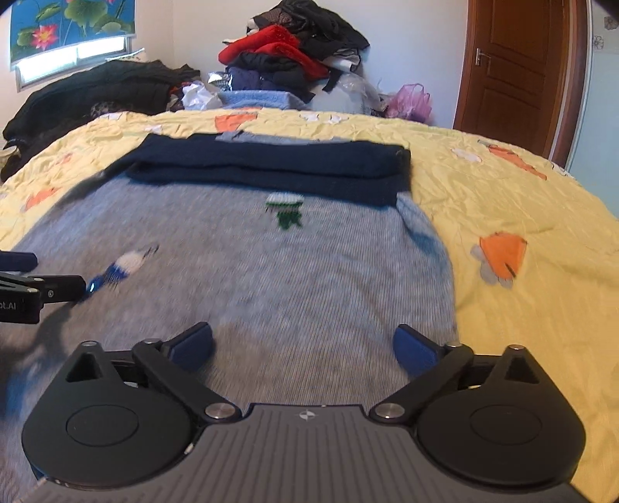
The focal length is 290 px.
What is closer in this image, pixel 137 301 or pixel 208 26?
pixel 137 301

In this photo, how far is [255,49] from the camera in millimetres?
1376

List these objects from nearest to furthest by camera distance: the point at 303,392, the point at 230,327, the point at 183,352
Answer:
the point at 183,352
the point at 303,392
the point at 230,327

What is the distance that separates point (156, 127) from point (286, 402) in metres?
0.582

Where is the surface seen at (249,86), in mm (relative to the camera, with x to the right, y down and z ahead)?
(-326, -990, 1415)

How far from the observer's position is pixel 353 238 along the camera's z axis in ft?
0.713

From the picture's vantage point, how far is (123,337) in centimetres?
13.8

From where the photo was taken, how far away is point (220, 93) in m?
0.839

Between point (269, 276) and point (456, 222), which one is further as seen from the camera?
point (456, 222)

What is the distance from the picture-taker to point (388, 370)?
0.132 meters

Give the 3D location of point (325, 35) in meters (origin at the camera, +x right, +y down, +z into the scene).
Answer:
(0.130, -1.503, 1.505)

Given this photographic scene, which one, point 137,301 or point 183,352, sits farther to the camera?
point 137,301

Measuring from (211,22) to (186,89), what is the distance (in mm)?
2049

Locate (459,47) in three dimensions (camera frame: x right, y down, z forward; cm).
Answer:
(115.5, -159.5, 150.1)

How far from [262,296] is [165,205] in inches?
6.20

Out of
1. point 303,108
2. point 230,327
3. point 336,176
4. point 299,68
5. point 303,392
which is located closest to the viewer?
point 303,392

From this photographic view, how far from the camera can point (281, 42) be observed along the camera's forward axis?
132.7 cm

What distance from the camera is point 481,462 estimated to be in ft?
0.117

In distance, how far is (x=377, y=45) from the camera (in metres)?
1.714

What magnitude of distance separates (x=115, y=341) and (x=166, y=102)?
3.012 ft

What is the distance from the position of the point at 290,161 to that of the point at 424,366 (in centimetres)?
27.0

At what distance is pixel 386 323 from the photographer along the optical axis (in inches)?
6.08

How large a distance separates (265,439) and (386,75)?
2395 millimetres
